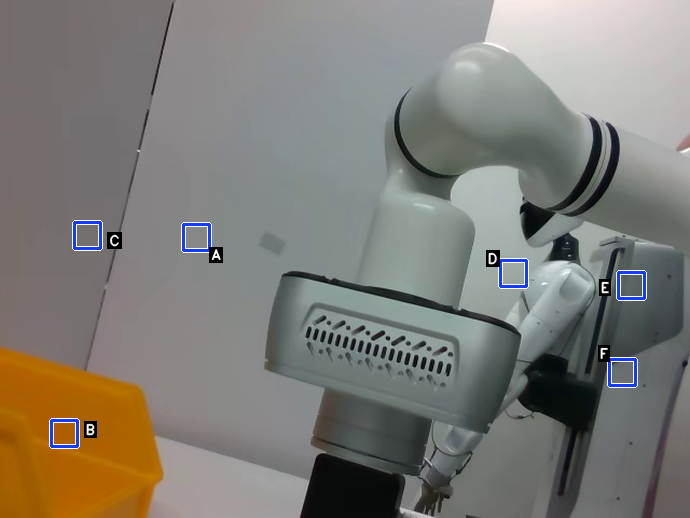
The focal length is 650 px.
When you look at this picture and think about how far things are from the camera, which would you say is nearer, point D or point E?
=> Point E
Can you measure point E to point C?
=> 1.55 meters
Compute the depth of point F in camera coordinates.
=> 1.88 meters
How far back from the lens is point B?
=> 0.52 meters
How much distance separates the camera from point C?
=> 0.79 meters
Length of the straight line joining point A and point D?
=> 1.91 meters
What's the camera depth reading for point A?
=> 0.84 meters
